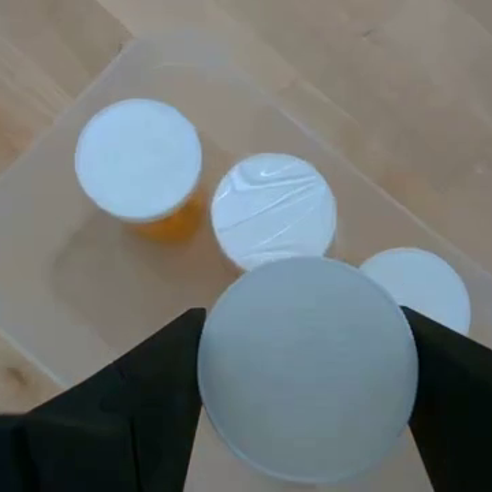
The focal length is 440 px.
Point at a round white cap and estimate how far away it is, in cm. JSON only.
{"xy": [309, 350], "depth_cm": 8.7}
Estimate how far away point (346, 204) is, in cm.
22.1
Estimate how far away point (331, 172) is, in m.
0.223
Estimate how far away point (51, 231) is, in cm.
21.5
